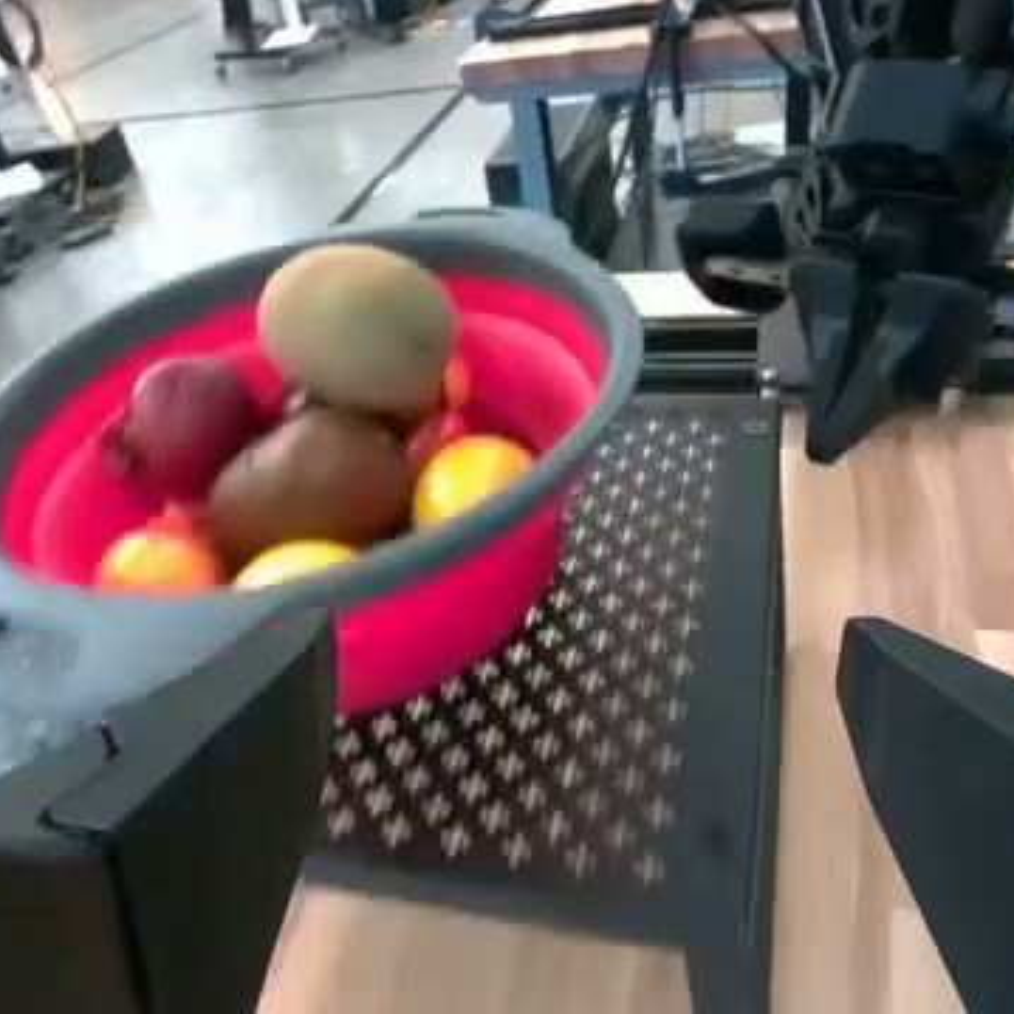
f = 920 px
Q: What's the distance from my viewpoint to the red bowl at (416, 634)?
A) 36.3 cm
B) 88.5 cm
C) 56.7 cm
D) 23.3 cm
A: D) 23.3 cm
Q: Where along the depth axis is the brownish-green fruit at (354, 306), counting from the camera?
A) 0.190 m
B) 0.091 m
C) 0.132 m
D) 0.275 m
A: D) 0.275 m
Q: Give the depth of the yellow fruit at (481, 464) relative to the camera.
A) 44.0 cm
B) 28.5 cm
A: B) 28.5 cm
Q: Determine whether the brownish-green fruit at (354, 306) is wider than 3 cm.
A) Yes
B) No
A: A) Yes
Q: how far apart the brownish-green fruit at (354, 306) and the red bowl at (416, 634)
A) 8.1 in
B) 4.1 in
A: B) 4.1 in
